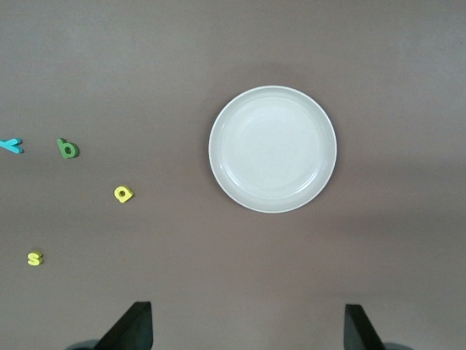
What forward distance along the gripper's pointing direction separates the fingertips from the plate seen at (273, 139) (mm)? Digits only.
371

Sideways adjustment for the plate seen at (273, 139) (mm)?
16 to the right

wrist cam: the plate seen at (273, 139) above or below the jaws' center line, how far
Report lengths in mm.
101 up

